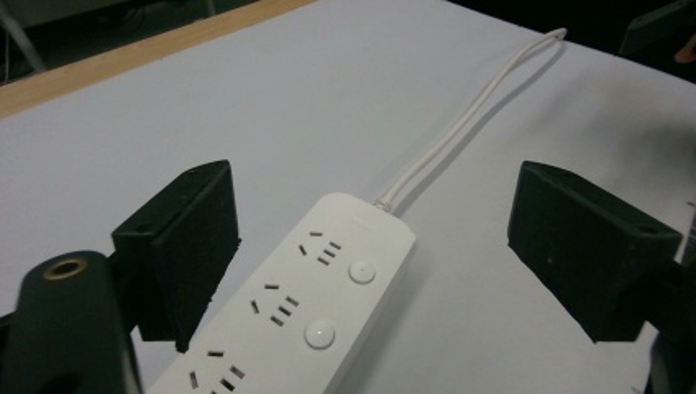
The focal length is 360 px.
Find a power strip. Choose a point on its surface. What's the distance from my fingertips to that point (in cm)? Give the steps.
Where the fingertips would meet: pixel (380, 217), depth ≈ 11.2 cm
Power strip: pixel (279, 343), depth ≈ 17.3 cm
Ahead = object depth - fingertip depth = 17.3 - 11.2 = 6.1 cm
Right of the fingertips ≈ -4.3 cm
Down from the fingertips ≈ 6.5 cm
Distance = sqrt(ahead^2 + right^2 + down^2) = sqrt(6.1^2 + (-4.3)^2 + 6.5^2) = 9.9 cm
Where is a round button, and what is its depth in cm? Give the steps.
Pixel: (320, 334)
Edge pixels: (306, 334), (334, 334)
Size in the image = 334 - 306 = 28 px
True size ≈ 1.4 cm
Distance = focal length * true size / size in the image = 360 * 1.4 / 28 = 18.0 cm
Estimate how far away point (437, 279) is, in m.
0.23
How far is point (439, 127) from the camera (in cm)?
34.4
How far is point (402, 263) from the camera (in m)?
0.21
